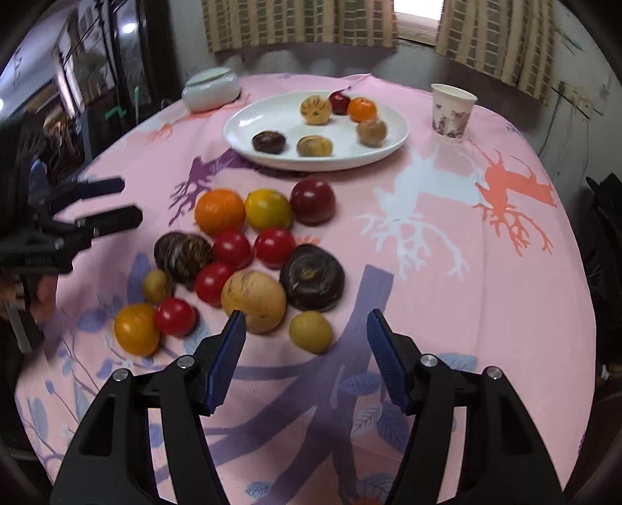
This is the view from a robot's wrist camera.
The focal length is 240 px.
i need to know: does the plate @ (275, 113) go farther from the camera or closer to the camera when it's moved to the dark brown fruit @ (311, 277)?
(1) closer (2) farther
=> 1
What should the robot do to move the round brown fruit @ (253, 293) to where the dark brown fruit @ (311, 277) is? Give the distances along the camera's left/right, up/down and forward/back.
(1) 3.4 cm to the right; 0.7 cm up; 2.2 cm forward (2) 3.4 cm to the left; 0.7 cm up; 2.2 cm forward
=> 1
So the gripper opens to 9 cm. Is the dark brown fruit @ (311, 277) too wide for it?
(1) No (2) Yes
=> 1
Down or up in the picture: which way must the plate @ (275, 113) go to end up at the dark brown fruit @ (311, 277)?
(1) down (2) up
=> 1
